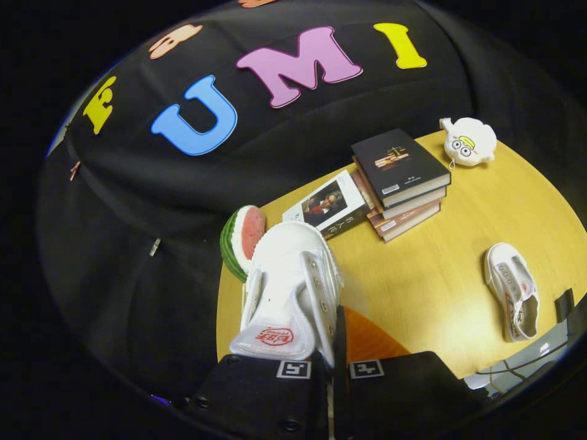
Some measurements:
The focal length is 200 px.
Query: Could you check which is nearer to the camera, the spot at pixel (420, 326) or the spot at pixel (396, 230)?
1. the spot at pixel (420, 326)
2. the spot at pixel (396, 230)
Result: 1
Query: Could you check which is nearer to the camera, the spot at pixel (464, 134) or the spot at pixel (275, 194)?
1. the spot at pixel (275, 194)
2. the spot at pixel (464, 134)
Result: 2
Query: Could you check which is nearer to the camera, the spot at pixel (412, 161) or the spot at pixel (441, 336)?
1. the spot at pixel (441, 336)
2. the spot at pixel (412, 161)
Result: 1
